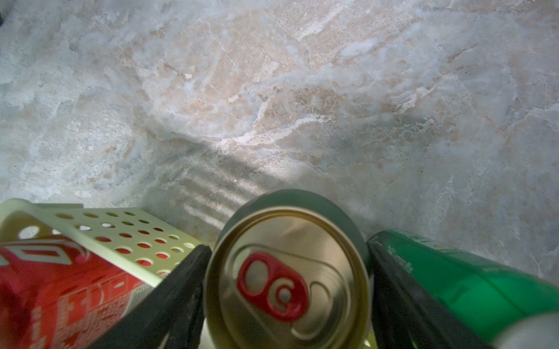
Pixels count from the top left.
[INFO] fingertip-to-green can near 498,298 lateral offset: right 7 cm
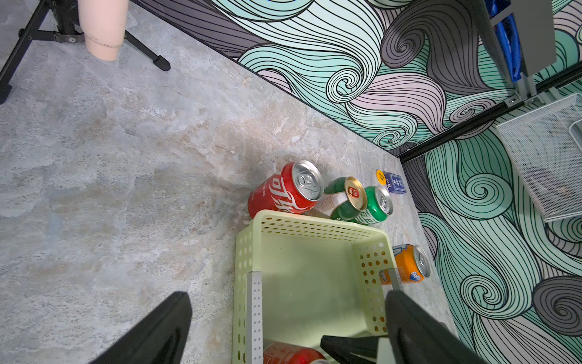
[INFO] fingertip-to-basket near 310,263 lateral offset: right 4 cm
